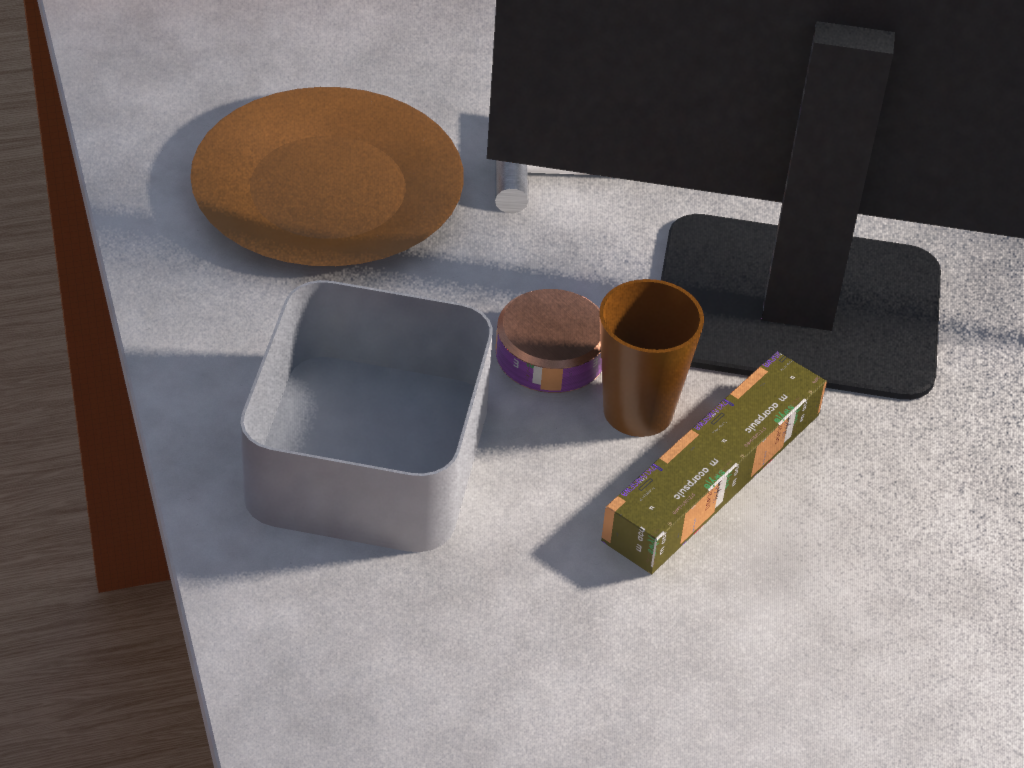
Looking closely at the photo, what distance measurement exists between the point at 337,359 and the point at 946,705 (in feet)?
1.711

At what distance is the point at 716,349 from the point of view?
1724mm

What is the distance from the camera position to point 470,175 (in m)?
1.864

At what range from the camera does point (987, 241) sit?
6.044 ft

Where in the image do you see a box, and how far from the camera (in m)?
(712, 462), 1.604 m

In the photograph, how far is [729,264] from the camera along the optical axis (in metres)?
1.791

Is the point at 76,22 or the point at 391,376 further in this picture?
the point at 76,22

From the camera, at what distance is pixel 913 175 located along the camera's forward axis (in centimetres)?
165.7

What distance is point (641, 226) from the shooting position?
1.832 m

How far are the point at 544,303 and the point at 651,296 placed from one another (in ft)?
0.331

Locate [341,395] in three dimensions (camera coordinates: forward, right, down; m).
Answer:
(1.679, -0.127, 0.009)

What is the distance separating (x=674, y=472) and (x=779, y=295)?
0.678 ft

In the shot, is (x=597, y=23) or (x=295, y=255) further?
(x=295, y=255)

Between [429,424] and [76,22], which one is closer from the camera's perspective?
[429,424]

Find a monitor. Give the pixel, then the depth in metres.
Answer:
[792,139], 1.651 metres

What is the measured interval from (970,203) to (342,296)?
0.470 m

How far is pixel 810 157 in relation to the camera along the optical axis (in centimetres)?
162.7

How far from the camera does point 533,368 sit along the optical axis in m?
1.676

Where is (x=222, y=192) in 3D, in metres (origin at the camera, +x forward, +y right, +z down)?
(1.815, -0.234, -0.155)
